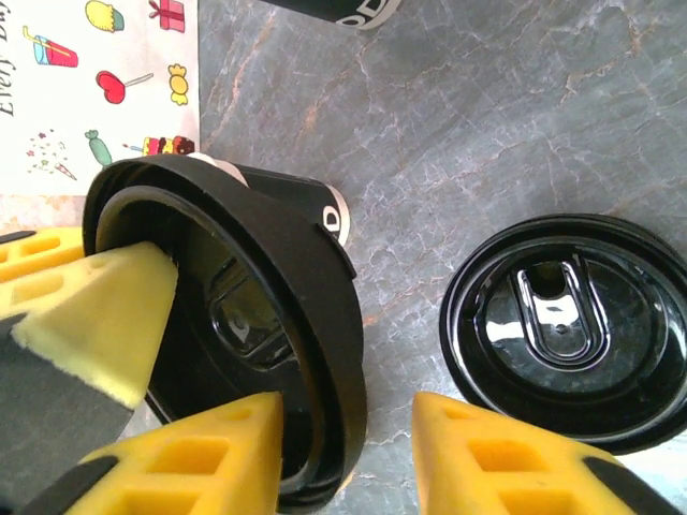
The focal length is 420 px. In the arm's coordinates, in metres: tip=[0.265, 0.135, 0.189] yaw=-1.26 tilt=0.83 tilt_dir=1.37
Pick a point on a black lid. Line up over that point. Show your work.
Black lid: at (161, 201)
Spot straight below the gripper: (527, 325)
Error right in the picture ~ -0.029 m
Error up in the picture ~ 0.047 m
Picture right, in the arm's axes = (cos(yaw), sin(yaw)) = (cos(-1.26), sin(-1.26)) = (0.306, -0.952)
Picture up, in the arm's axes = (-sin(yaw), cos(yaw)) = (0.952, 0.306)
Move = error right * picture right + error up * picture up = -0.029 * (0.306, -0.952) + 0.047 * (0.952, 0.306) = (0.036, 0.042) m
New position = tip + move = (0.265, 0.135) + (0.036, 0.042) = (0.301, 0.177) m
Length of the move = sqrt(0.036**2 + 0.042**2) = 0.055 m
Lined up already (within 0.02 m)? 0.055 >= 0.02, so no
